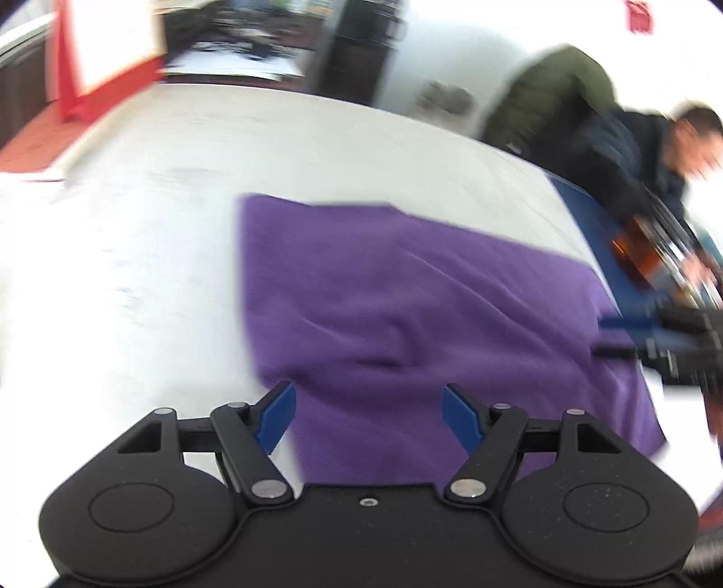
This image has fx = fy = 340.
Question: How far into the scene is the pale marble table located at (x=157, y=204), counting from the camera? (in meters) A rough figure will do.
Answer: 0.26 m

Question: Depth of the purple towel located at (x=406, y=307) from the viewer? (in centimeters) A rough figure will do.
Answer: 26 cm

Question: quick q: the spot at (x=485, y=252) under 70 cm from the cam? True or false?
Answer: true

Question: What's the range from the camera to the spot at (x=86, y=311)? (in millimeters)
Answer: 184 mm

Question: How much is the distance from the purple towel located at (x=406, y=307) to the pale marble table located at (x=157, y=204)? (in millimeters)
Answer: 243 mm

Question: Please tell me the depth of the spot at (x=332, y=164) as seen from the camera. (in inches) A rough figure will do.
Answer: 14 in

